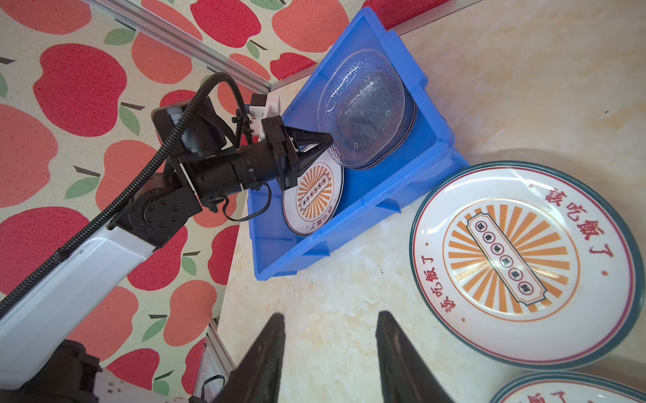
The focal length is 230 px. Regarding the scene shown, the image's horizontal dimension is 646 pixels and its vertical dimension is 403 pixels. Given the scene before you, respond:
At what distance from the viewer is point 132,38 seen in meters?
0.57

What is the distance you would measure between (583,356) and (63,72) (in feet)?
2.96

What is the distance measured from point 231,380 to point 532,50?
0.37m

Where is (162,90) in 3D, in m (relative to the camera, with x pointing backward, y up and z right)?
(-0.618, 0.276, -0.424)

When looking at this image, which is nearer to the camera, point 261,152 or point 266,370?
point 266,370

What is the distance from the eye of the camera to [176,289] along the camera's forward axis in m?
0.70

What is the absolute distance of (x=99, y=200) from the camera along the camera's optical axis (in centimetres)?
56.8

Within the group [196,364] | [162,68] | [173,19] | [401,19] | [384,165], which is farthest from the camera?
[196,364]

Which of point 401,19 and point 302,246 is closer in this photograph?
point 302,246

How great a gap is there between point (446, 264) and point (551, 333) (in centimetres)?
9.7

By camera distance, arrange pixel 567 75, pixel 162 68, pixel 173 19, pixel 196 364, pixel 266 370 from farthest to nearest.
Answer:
pixel 196 364
pixel 162 68
pixel 173 19
pixel 567 75
pixel 266 370

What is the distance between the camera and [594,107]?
7.95 inches

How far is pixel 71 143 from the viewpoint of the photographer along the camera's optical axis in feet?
1.73

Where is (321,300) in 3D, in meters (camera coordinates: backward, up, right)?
(-0.421, -0.163, -0.001)

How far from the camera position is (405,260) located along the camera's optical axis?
0.32 meters

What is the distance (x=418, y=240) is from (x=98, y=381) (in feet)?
1.53

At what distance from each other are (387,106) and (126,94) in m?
0.63

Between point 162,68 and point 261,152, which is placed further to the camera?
point 162,68

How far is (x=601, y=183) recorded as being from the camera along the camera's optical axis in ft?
0.64

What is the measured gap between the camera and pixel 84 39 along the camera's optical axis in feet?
1.69

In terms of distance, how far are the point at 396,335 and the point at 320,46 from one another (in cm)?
58.8

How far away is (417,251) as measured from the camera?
0.29 meters

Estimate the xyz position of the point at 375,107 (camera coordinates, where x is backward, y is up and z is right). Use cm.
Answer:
(-37.2, 14.4, 8.6)
